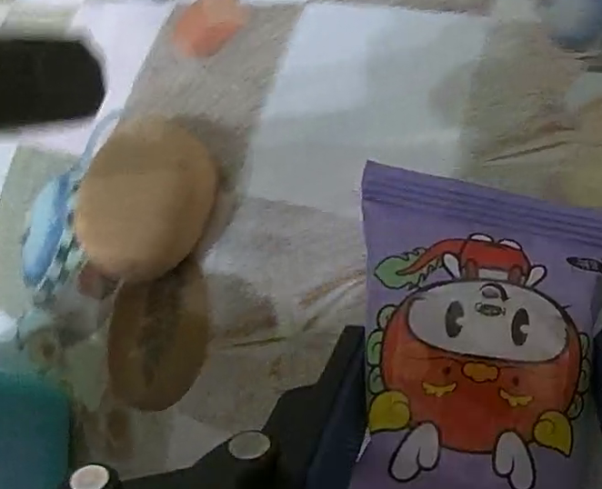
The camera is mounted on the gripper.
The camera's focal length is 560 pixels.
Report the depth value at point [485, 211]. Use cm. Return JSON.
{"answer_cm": 11.4}
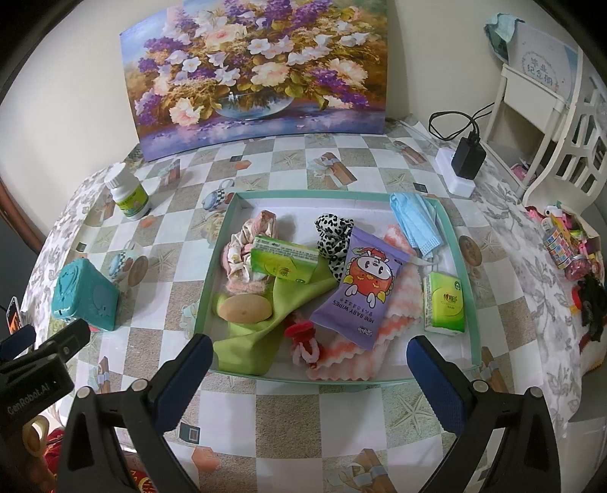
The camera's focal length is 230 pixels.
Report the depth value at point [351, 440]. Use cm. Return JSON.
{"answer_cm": 17.3}
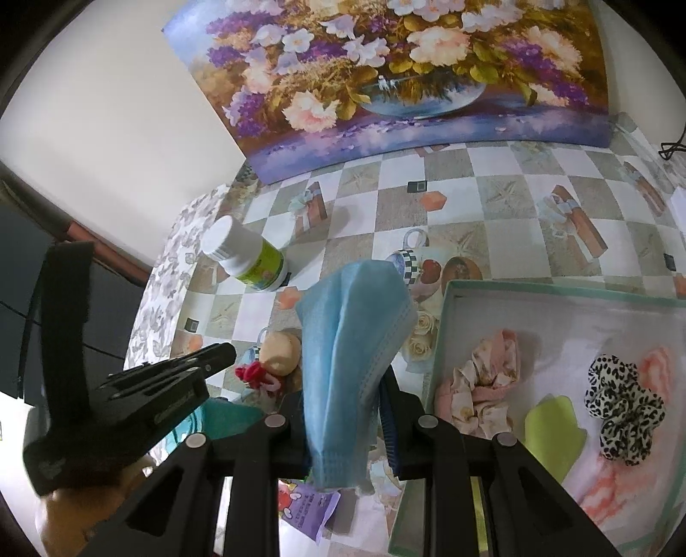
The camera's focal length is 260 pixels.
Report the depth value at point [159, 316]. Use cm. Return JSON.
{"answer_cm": 45.6}
